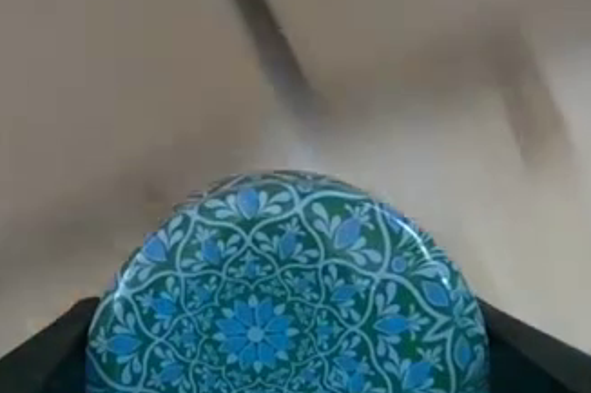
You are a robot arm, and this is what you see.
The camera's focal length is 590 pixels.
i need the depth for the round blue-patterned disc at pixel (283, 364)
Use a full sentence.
The range from the camera to the round blue-patterned disc at pixel (283, 364) is 0.086 metres.
